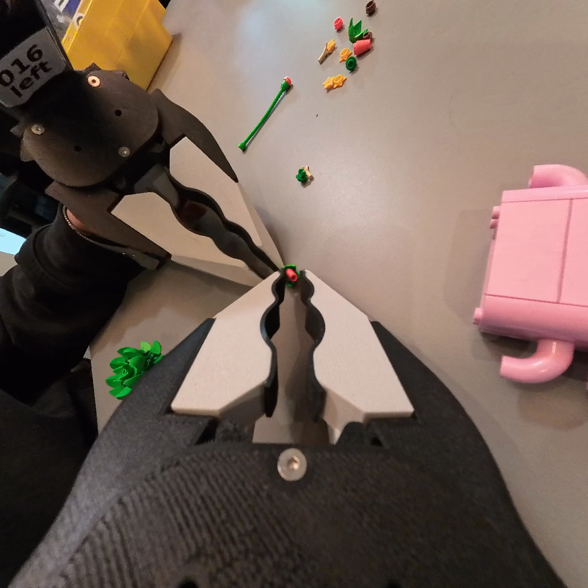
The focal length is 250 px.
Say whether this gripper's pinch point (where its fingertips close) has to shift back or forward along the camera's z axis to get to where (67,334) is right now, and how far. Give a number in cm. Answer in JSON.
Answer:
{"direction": "forward", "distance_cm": 13.5}

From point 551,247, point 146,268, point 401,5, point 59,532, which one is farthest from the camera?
point 146,268

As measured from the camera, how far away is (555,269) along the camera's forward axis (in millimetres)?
71

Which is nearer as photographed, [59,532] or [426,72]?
[59,532]

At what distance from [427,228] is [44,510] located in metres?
0.349

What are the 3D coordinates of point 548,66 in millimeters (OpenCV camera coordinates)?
(119, -107, 116)

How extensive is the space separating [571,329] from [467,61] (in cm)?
15.8

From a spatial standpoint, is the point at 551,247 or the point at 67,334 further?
the point at 67,334

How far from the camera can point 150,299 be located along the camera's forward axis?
0.853 ft

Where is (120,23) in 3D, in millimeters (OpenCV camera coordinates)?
(-271, -422, 385)

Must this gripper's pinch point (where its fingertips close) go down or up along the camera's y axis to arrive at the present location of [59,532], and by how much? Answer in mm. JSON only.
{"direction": "down", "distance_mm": 57}

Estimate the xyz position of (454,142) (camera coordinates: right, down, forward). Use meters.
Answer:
(0.085, -0.080, 0.131)

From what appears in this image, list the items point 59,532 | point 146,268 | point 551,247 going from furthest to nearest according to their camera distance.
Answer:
point 146,268, point 551,247, point 59,532

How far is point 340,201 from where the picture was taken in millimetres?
161

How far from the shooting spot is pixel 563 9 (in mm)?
118

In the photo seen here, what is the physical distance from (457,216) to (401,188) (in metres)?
0.035

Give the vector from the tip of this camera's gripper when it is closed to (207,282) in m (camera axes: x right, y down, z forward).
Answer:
(-0.075, 0.005, 0.062)

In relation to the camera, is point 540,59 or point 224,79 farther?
point 224,79

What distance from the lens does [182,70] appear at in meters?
0.380

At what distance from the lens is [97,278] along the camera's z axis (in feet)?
0.871

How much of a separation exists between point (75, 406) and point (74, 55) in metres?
0.499

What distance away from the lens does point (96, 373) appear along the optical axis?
0.285 metres

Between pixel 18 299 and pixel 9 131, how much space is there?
31.55 inches

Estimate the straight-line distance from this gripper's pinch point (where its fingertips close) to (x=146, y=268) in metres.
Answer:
0.214

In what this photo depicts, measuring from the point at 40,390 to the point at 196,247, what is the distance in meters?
0.348

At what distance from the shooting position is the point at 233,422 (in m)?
0.065

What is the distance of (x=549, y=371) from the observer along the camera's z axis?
0.251 ft
